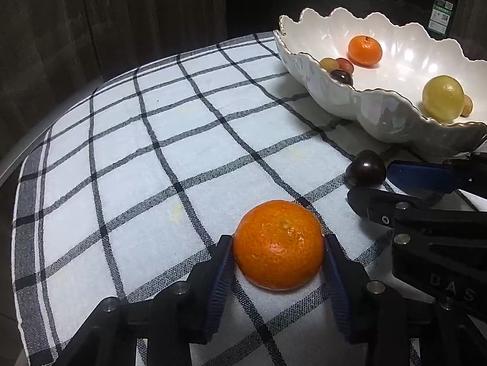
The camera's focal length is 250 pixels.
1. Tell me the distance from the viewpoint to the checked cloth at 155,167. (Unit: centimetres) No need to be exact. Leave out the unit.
17
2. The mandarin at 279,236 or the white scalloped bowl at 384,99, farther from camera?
white scalloped bowl
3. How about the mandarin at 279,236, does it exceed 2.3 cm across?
yes
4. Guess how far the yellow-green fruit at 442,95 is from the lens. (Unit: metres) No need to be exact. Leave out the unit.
0.19
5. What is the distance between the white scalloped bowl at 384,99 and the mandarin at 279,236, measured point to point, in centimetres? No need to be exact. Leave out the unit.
10
